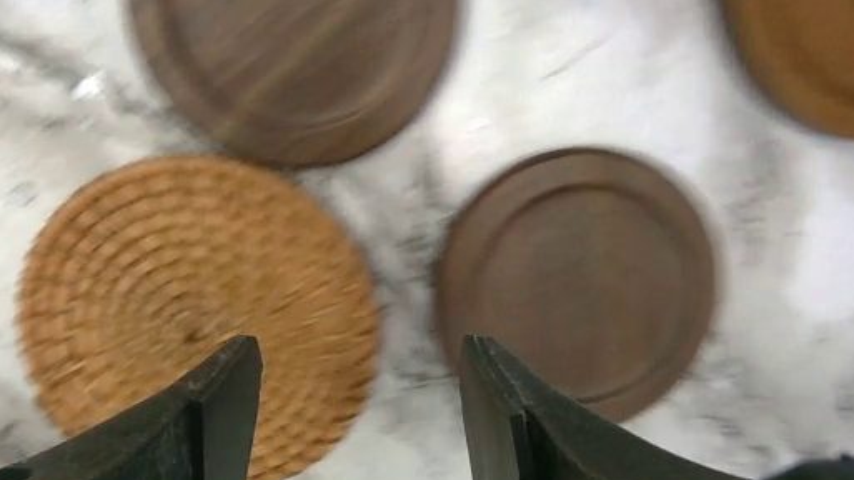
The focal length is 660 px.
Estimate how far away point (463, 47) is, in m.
0.18
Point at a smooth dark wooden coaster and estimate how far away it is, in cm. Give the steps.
Pixel: (581, 280)
Endpoints: (447, 235), (713, 315)
Size in pixels = √((713 - 447)² + (315 - 235)²) = 278 px
Physical size ≈ 8.8 cm
Depth = focal length × physical size / size in pixels = 660 × 8.8 / 278 = 20.9 cm
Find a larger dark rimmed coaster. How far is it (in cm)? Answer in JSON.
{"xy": [292, 10], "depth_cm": 17.5}
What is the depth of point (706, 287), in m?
0.20
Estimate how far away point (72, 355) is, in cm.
19.5
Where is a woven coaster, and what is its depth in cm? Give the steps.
Pixel: (198, 314)
Endpoints: (26, 262), (374, 363)
Size in pixels = √((374 - 26)² + (363 - 262)²) = 362 px
Physical size ≈ 10.6 cm
Depth = focal length × physical size / size in pixels = 660 × 10.6 / 362 = 19.3 cm
